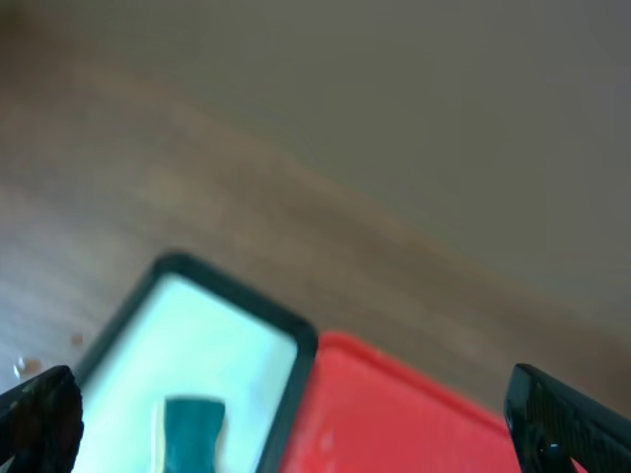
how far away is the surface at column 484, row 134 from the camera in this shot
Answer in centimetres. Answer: about 55.1 centimetres
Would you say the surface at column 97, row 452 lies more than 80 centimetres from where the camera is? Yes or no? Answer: no
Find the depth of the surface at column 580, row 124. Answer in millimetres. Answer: about 511 millimetres
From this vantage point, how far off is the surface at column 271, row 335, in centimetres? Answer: about 45.7 centimetres
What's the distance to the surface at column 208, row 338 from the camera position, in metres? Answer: about 0.425 metres
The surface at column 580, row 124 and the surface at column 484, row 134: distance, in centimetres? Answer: about 10.4 centimetres
